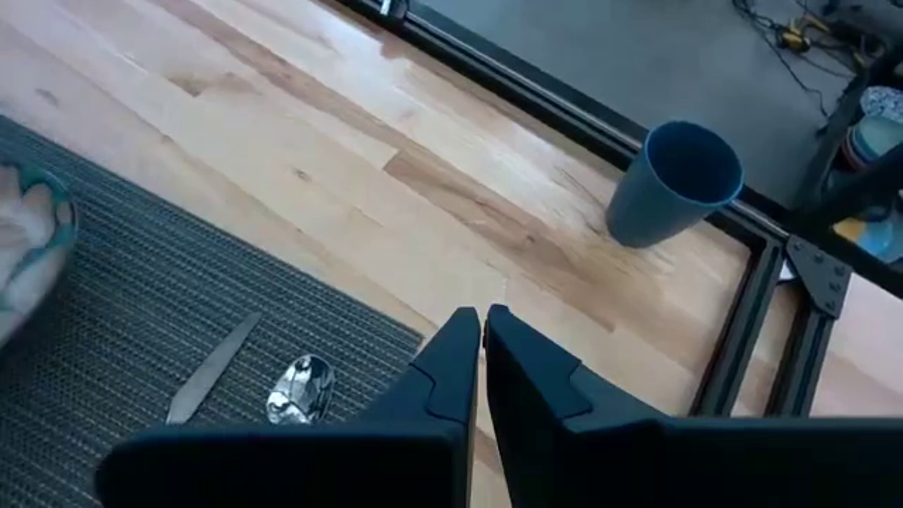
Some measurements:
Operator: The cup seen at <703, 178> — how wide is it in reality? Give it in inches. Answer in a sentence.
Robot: The real-world width of the cup seen at <703, 178> is close to 3.0in.
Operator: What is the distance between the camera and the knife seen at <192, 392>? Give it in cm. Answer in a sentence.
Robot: Looking through the camera, the knife seen at <192, 392> is about 33.3cm away.
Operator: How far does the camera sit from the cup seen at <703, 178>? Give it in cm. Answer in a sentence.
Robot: The cup seen at <703, 178> has a depth from the camera of 38.4cm.
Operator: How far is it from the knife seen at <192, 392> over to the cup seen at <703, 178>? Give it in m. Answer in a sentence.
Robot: The distance from the knife seen at <192, 392> to the cup seen at <703, 178> is 0.437m.
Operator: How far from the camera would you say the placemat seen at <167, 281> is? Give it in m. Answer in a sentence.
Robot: The camera sees the placemat seen at <167, 281> at a depth of 0.367m.
